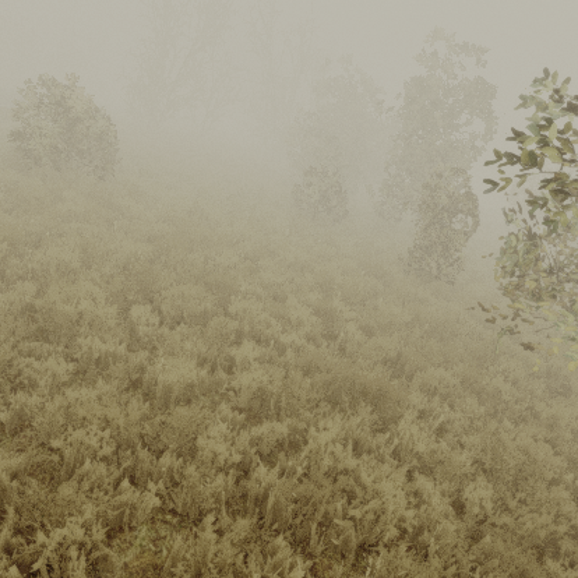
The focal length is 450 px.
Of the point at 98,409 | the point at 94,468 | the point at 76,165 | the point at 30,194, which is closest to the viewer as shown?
the point at 94,468

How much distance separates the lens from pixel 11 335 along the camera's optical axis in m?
5.05

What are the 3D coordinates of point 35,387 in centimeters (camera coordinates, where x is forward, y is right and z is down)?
(485, -276, 106)

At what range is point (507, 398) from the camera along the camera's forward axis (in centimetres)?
696

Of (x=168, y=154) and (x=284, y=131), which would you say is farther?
(x=284, y=131)

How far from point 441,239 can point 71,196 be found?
362 inches

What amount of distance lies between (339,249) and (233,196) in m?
4.32

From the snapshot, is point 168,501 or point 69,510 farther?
point 168,501

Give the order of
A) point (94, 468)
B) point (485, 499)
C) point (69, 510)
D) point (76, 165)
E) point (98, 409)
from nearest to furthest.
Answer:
point (69, 510) → point (94, 468) → point (98, 409) → point (485, 499) → point (76, 165)

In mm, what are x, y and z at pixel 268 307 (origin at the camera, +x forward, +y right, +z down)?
(7827, -358, 310)

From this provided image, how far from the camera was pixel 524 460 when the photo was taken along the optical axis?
17.7 feet

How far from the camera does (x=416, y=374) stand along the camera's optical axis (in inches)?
275

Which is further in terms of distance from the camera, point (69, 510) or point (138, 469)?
point (138, 469)

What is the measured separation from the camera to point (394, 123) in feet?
92.5

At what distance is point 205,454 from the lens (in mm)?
4148

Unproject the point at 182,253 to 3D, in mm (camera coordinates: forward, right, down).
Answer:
(8336, -2011, -689)

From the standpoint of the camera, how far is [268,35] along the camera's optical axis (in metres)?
31.7

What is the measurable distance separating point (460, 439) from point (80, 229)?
8120 mm

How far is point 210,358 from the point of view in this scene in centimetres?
595

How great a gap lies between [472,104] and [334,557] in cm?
1640

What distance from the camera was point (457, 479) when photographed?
486 cm
